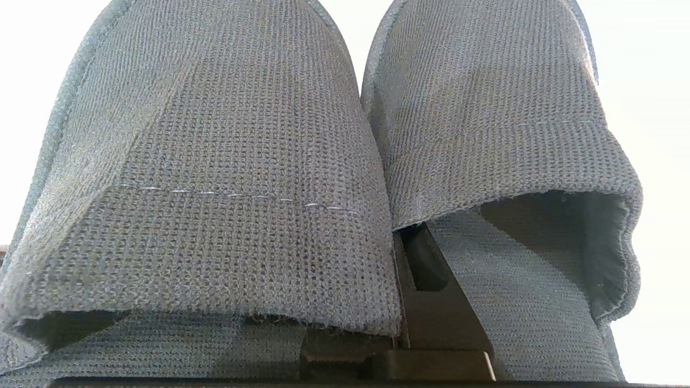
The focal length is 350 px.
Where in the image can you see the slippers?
[215,178]

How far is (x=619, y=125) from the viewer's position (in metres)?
0.50
